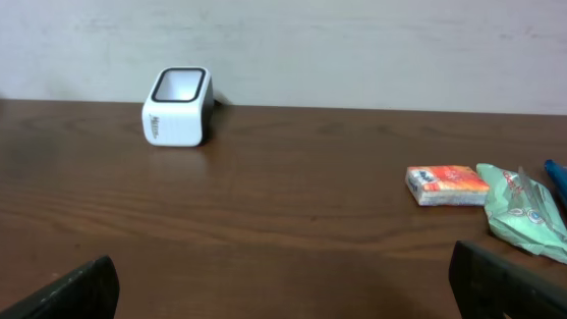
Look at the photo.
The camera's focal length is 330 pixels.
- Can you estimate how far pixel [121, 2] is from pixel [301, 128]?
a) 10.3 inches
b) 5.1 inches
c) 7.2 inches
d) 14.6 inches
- d)
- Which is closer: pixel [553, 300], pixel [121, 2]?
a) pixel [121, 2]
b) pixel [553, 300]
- b)
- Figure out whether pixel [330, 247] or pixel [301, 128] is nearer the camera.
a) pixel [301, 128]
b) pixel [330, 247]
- b)
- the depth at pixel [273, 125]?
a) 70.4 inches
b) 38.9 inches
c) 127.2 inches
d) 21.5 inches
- d)
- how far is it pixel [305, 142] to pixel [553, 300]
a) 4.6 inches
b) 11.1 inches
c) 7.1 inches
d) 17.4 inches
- d)
